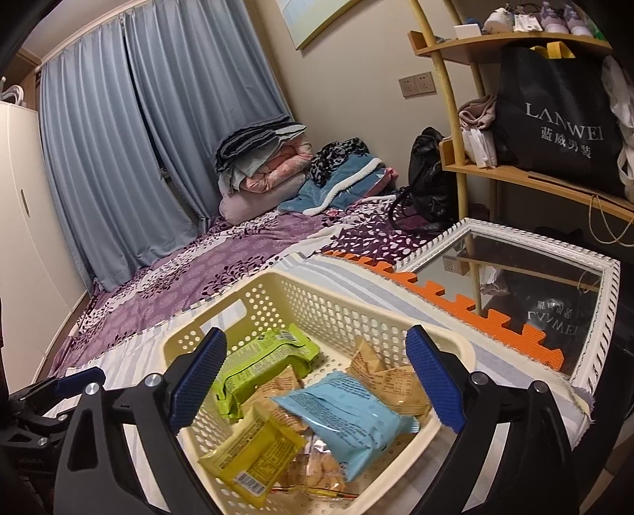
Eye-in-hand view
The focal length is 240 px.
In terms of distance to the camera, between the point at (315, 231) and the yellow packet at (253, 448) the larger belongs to the point at (315, 231).
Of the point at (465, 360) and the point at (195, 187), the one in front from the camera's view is the point at (465, 360).
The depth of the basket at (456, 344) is 13.6 cm.
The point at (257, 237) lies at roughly 109.5 cm from the camera.
